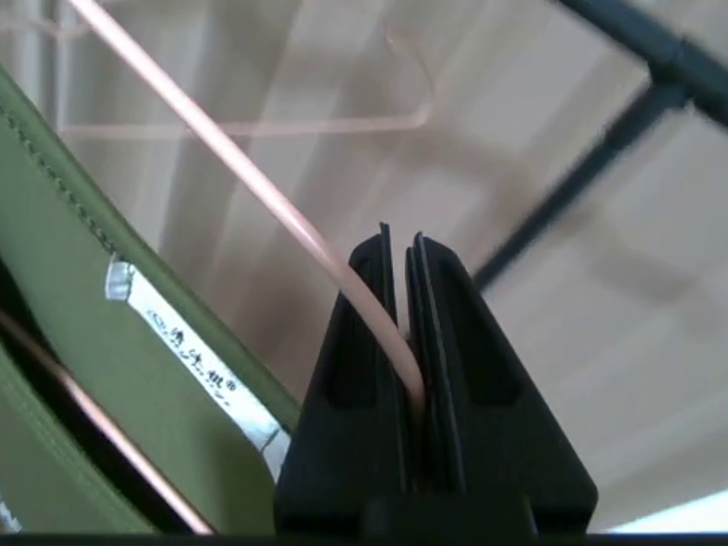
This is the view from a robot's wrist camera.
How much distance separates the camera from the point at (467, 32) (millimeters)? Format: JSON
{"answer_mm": 540}

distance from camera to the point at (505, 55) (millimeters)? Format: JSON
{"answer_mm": 551}

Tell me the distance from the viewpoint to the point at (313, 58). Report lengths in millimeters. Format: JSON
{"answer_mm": 586}

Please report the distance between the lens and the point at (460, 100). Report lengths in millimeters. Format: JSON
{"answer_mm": 597}

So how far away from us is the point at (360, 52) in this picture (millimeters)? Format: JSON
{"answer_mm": 572}

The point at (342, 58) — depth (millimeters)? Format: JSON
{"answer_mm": 581}

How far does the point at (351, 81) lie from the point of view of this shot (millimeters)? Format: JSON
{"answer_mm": 599}

